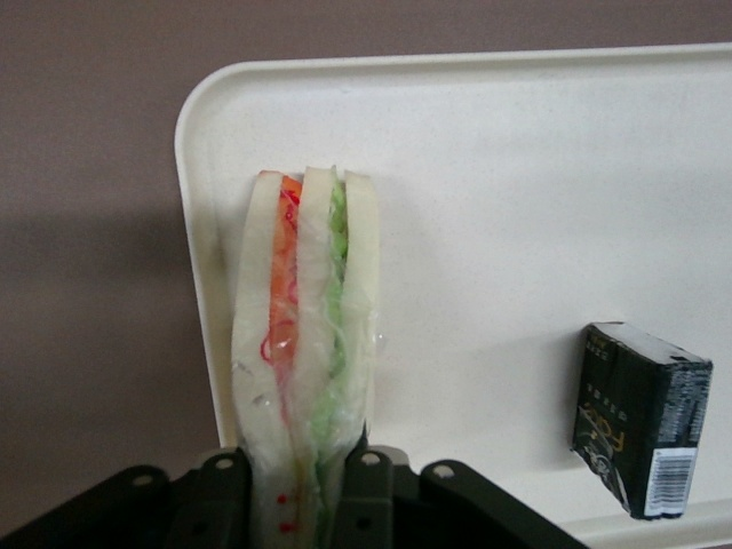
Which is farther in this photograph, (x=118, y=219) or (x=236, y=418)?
(x=118, y=219)

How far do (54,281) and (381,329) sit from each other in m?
0.152

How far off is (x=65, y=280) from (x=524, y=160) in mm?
218

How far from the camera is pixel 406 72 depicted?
0.638 feet

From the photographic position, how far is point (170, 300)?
20.7cm

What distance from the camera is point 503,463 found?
24.0 cm

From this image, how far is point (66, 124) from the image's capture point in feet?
0.614

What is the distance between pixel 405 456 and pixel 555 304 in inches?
5.30

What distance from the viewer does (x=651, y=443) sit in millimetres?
182

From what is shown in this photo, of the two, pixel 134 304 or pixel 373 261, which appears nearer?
pixel 373 261

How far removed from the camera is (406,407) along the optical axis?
22.8cm

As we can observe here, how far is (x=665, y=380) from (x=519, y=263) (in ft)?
0.254

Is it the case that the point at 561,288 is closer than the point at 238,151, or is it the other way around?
the point at 238,151

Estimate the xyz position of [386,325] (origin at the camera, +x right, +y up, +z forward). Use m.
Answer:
(0.008, -0.022, 0.217)

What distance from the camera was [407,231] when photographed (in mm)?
209

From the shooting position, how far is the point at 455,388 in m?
0.228

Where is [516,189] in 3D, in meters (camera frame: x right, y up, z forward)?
(0.070, 0.043, 0.210)
